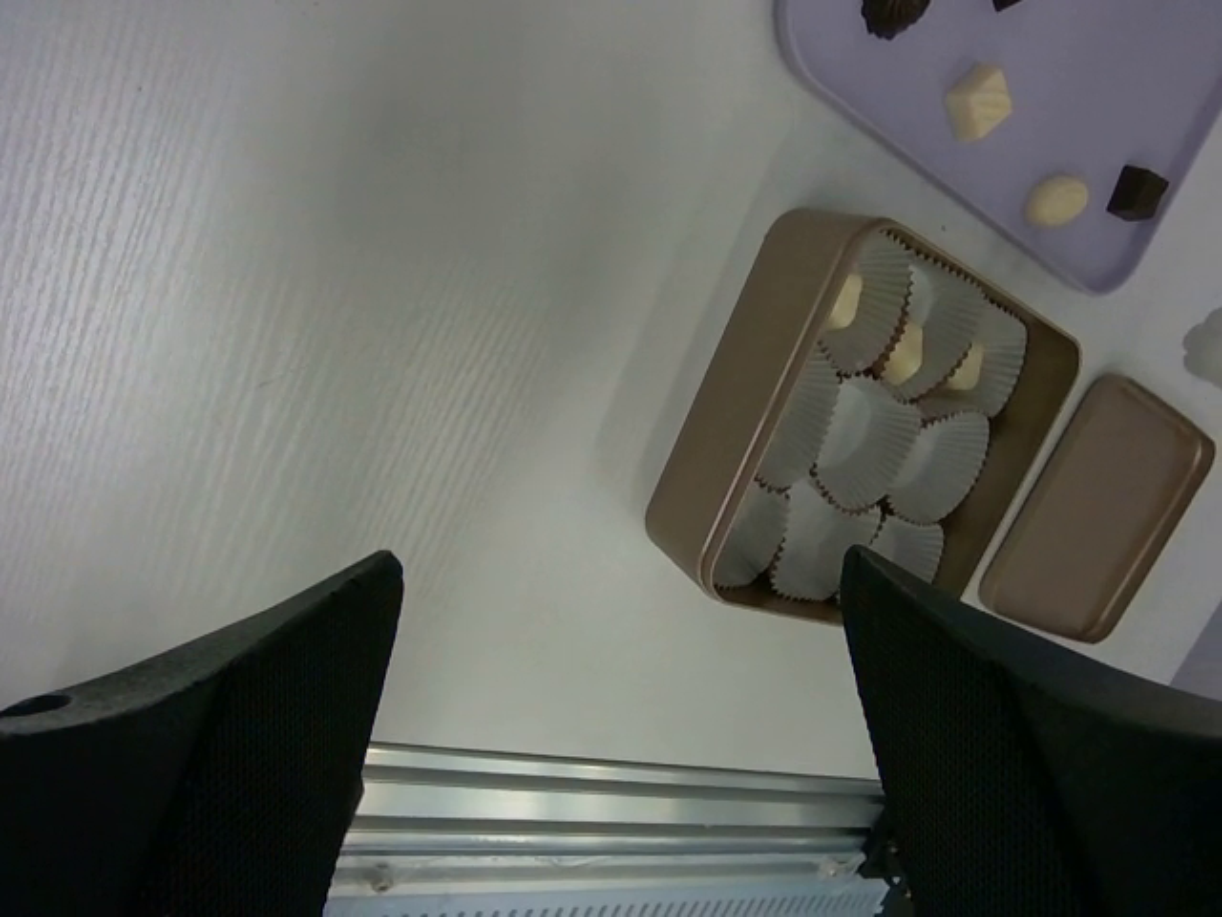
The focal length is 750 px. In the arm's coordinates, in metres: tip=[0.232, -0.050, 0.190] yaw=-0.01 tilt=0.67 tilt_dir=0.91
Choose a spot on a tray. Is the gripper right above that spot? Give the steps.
Tray: pixel (1114, 77)
Spot straight below the gripper: (422, 365)
Gap right in the image ≈ 0.388 m
Gap up in the image ≈ 0.124 m
Image right, in the arm's axes = (cos(yaw), sin(yaw)) = (cos(-0.01), sin(-0.01)) = (1.000, -0.010)
Image up, in the arm's axes = (-sin(yaw), cos(yaw)) = (0.010, 1.000)
Move = gap right × image right + gap up × image up = 0.388 × (1.000, -0.010) + 0.124 × (0.010, 1.000) = (0.389, 0.120) m
Target = tip + move = (0.232, -0.050) + (0.389, 0.120) = (0.621, 0.070) m
Length of the move = √(0.389² + 0.120²) = 0.407 m
Lined up (within 0.02 m)? 0.407 ≥ 0.02, so no
